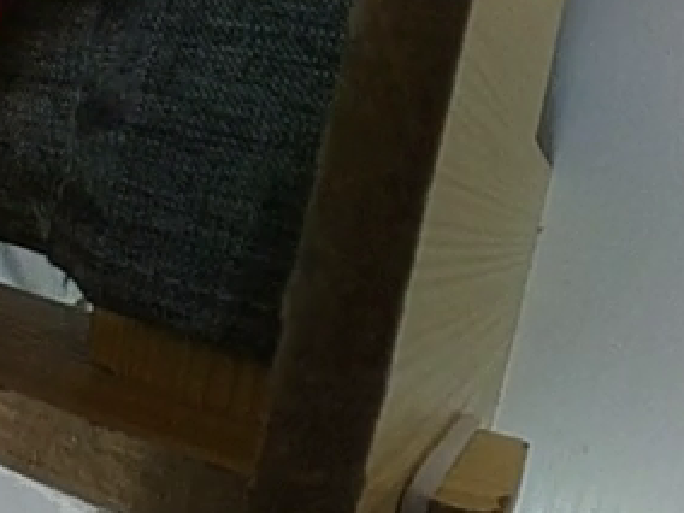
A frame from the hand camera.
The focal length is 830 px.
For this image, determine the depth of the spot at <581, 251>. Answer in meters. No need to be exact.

0.16

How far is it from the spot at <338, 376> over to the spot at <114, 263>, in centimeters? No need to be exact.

5

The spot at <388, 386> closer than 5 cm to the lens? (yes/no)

no

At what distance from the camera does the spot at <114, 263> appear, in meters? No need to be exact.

0.10

